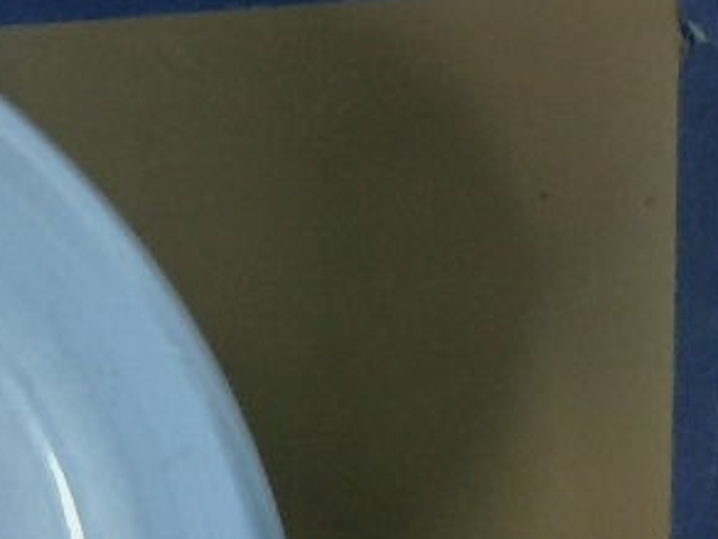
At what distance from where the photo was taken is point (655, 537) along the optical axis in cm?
23.5

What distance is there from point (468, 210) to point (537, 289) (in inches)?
0.80

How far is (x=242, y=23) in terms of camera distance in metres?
0.205

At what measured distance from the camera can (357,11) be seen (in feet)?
0.678

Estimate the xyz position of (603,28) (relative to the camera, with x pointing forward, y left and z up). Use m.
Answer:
(0.212, -0.044, 0.044)

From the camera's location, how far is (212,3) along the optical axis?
8.01 inches

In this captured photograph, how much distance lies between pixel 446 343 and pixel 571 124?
0.047m

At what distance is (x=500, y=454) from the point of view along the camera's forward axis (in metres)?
0.227

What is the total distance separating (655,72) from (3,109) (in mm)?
118

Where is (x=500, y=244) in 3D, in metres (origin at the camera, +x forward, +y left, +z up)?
(0.219, -0.026, 0.005)

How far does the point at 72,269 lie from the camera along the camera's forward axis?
176 mm

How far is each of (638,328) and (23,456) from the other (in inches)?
4.62

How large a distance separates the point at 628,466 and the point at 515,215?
55 millimetres

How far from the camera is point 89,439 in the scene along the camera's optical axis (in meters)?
0.187

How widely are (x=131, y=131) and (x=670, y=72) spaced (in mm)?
99

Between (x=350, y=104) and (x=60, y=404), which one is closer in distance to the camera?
(x=60, y=404)

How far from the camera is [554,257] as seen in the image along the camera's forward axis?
22.0cm

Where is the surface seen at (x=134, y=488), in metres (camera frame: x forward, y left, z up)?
(0.186, 0.037, -0.037)

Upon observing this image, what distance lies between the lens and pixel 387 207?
21.5 centimetres
